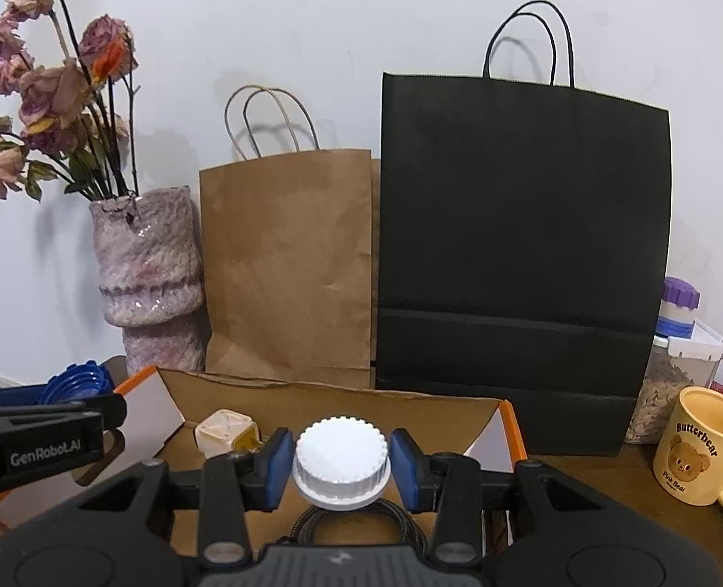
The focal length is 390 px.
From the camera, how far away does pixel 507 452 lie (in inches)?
9.34

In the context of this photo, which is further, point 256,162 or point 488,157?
point 256,162

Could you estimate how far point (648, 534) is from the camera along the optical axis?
4.6 centimetres

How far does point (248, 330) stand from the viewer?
41.7cm

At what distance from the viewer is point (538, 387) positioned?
0.312 metres

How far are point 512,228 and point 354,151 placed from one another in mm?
166

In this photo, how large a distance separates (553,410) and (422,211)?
208mm

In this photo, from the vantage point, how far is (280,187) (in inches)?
14.88

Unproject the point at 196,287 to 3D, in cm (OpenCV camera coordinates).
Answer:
(-19.0, -1.0, 42.9)

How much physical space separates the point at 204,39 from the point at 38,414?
0.485 m

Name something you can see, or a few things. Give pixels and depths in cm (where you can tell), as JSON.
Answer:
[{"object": "yellow mug", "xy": [701, 450]}, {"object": "black paper bag", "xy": [521, 259], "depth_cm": 29.4}]

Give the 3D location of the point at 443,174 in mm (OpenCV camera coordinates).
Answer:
(64, -94, 295)

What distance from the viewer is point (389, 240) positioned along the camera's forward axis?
31.5cm

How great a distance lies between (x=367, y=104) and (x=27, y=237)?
2.227 ft

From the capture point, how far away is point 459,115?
0.282m

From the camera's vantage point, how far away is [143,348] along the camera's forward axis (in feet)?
1.326

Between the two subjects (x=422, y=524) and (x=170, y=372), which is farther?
(x=170, y=372)

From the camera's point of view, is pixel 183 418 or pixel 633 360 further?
pixel 183 418
